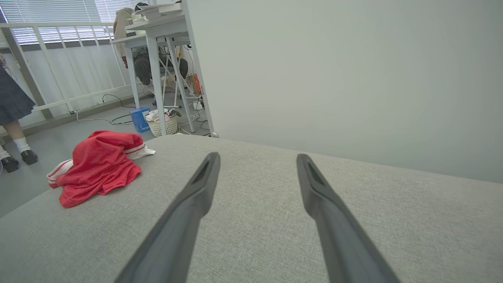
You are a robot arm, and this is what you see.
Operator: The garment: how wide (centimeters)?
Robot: That'd be about 10.8 cm.
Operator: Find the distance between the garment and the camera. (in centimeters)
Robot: Roughly 36.5 cm.
